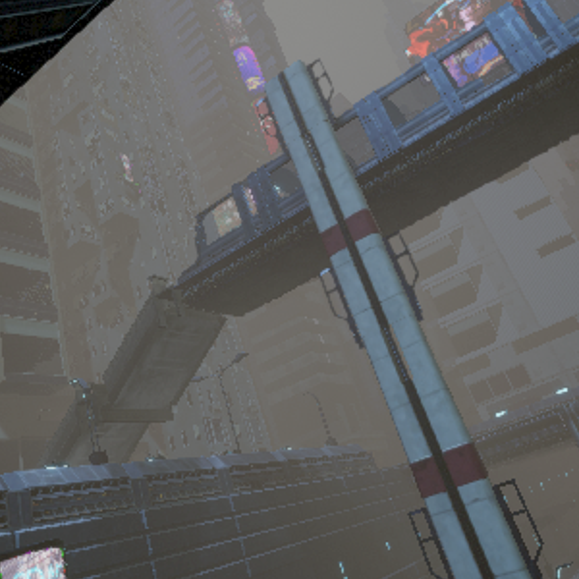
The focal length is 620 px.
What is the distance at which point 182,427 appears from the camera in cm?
5562

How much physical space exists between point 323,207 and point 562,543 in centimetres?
6561

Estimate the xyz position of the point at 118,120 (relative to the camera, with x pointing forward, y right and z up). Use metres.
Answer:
(67.22, -19.66, 19.40)

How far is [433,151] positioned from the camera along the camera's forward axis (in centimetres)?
2438

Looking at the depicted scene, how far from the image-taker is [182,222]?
67727mm

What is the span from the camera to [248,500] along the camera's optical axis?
32.1 meters

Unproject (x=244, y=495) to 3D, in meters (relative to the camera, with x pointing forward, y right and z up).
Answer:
(32.08, -2.46, -10.04)

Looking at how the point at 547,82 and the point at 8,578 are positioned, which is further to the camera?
the point at 547,82

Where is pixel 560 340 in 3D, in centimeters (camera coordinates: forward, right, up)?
(8252, 3382, -587)

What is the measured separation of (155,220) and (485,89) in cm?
4428

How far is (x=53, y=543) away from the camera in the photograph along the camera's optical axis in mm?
20578

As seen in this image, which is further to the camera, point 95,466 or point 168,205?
point 168,205

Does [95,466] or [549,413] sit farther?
[549,413]

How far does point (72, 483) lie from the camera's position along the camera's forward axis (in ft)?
79.8

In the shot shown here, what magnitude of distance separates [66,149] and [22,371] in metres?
32.1

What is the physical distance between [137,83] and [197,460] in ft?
190

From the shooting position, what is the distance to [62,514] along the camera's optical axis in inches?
919

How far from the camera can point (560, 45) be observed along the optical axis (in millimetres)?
22177

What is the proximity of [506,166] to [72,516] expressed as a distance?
22496 millimetres

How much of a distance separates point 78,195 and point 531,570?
57937 mm

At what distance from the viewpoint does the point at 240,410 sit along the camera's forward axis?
60322 mm

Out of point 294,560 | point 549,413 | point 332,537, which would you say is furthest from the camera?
point 549,413

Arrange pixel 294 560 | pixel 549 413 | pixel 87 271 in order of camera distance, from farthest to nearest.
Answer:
pixel 87 271 > pixel 549 413 > pixel 294 560
